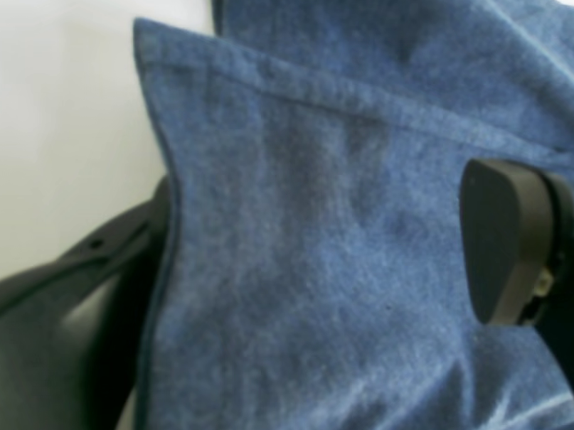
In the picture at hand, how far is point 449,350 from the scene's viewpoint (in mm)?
121

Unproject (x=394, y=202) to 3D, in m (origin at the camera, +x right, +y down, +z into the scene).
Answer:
(0.034, -0.004, 0.119)

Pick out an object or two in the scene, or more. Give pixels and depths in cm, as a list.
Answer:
- t-shirt [337, 160]: 11.4 cm

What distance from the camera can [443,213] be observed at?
0.12 metres

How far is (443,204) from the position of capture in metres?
0.12

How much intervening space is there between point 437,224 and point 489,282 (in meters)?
0.05

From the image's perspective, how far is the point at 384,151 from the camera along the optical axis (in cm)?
11.8

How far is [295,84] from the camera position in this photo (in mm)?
110

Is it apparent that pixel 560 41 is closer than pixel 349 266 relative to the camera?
No

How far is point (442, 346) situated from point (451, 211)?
4.5 cm

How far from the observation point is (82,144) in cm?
11.3

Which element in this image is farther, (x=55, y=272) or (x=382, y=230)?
(x=382, y=230)

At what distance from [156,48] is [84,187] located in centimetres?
4.2

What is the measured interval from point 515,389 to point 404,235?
68mm

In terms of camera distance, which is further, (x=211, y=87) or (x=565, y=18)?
(x=565, y=18)

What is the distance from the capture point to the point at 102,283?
0.07 meters

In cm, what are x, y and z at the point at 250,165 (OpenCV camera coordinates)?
(-0.9, -1.3, 10.5)

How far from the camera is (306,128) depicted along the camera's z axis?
112 millimetres
